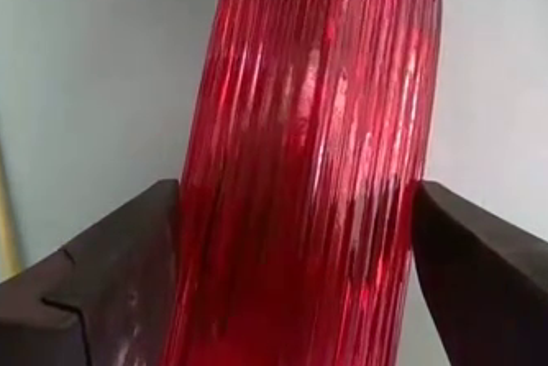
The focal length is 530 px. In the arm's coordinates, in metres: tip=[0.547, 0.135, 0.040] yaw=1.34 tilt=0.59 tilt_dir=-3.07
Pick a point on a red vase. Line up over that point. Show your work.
Red vase: pixel (310, 130)
Going straight down, the gripper lands at: (299, 204)
Offset right in the image: about 0.004 m
Offset up in the image: about 0.012 m
Image right, in the arm's axes = (cos(yaw), sin(yaw)) = (cos(1.34), sin(1.34)) = (0.229, 0.973)
Image up, in the arm's axes = (-sin(yaw), cos(yaw)) = (-0.973, 0.229)
Move = offset right * image right + offset up * image up = 0.004 * (0.229, 0.973) + 0.012 * (-0.973, 0.229) = (-0.011, 0.007) m
Goal = tip + move = (0.547, 0.135) + (-0.011, 0.007) = (0.536, 0.142) m
Length of the move = sqrt((-0.011)^2 + 0.007^2) = 0.013 m
Lined up before moving (within 0.02 m)? 0.013 < 0.02, so yes
